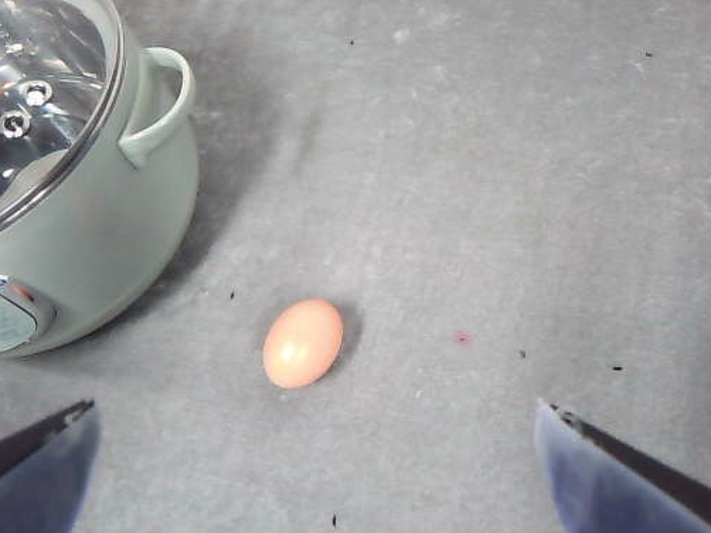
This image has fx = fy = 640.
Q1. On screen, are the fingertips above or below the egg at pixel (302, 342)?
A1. Below.

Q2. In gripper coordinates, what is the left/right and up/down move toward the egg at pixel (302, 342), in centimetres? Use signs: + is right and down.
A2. -1.8, 9.0

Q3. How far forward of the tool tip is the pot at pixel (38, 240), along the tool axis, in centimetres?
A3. 22.7

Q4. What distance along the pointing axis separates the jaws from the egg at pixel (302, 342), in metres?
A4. 0.236

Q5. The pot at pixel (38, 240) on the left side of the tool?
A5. Yep.

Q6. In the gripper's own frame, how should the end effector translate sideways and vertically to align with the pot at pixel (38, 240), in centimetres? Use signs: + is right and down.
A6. -15.8, 2.5

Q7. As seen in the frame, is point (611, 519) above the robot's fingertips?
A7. Nope.

